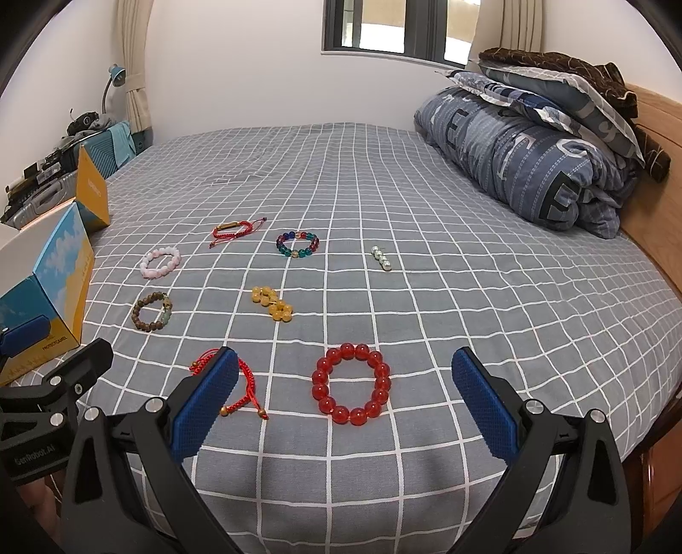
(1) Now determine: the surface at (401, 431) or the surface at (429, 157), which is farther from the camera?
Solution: the surface at (429, 157)
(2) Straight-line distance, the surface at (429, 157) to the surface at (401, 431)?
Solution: about 37.2 in
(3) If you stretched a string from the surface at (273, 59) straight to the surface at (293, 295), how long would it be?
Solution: about 47.6 in
